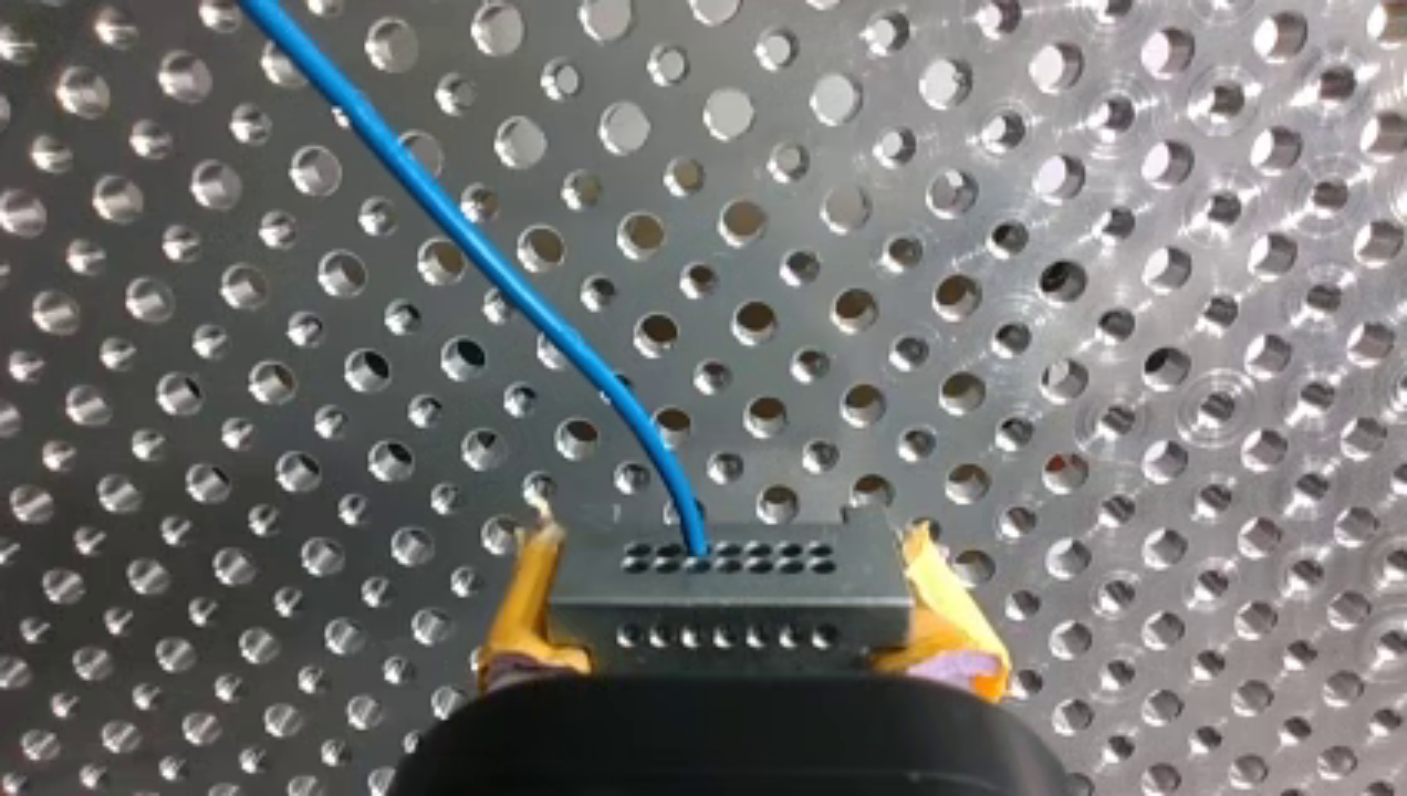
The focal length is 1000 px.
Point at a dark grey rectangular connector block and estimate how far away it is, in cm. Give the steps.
Pixel: (784, 605)
Endpoints: (551, 609), (908, 587)
Span in the image = √((908 − 551)² + (609 − 587)²) = 358 px
Real span ≈ 4.1 cm
Depth = focal length × real span / span in the image = 1000 × 4.1 / 358 = 11.5 cm
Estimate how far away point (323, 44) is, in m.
0.186
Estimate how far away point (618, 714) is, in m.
0.080
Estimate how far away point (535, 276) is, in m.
0.198
